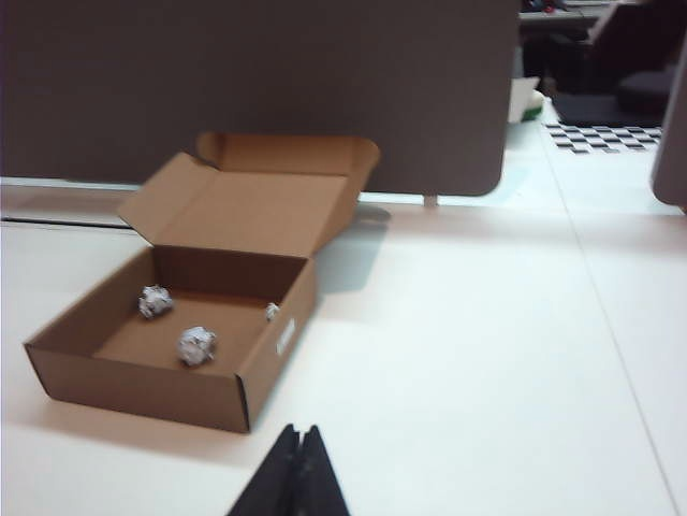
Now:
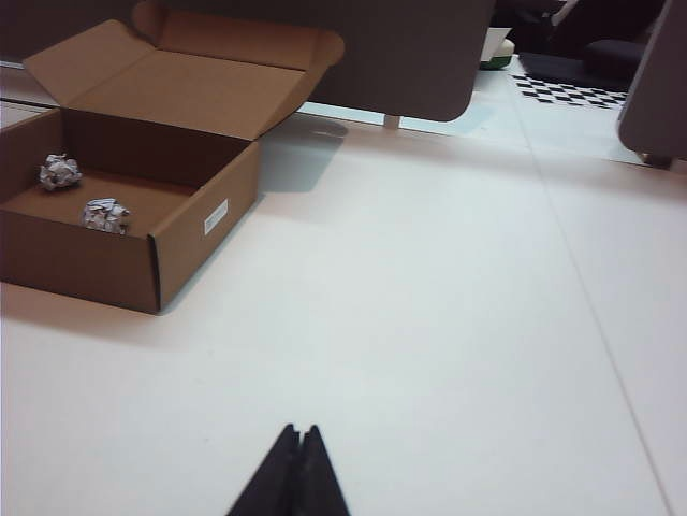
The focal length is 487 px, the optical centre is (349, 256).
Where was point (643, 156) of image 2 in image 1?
[681, 208]
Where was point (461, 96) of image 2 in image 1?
[491, 171]
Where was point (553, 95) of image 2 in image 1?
[588, 142]
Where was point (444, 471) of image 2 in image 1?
out of view
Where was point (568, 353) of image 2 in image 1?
[611, 442]
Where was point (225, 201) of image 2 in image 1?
[292, 319]
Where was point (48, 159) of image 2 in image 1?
[145, 291]
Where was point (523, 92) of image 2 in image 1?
[557, 144]
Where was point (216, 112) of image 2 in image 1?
[276, 231]
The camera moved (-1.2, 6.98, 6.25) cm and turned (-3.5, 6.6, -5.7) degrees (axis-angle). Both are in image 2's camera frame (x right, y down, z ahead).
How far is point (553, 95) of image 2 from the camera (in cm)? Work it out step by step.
Same point in image 1: (588, 142)
Lens distortion: small
Corrected for the turn = (588, 142) rotated by (3.5, -6.6, 5.7) degrees = (536, 138)
Parallax in y = 138 - 95 = 43 px
Pixels from centre = 138 - 256 = -118 px
Depth = (focal length * move down - pixels from centre * move ahead) / parallax = (487 * 6.98 - (-118) * 6.25) / 43 = (3399.26 - (-737.5)) / 43 = 4136.76 / 43 = 96.2 cm
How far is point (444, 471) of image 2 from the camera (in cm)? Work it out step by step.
Same point in image 1: out of view, so can't triangulate
Estimated depth: about 26.3 cm
